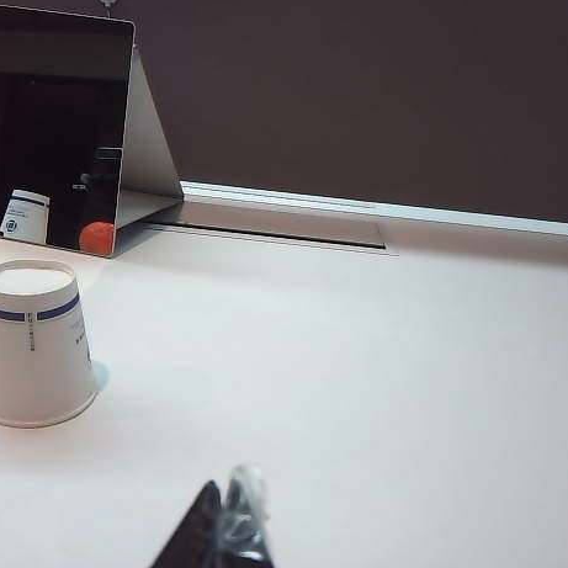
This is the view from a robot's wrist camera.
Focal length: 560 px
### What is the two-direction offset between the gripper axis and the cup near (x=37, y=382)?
14.0 centimetres to the left; 15.4 centimetres down

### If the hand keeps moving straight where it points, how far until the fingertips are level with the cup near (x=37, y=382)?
roughly 18.9 centimetres

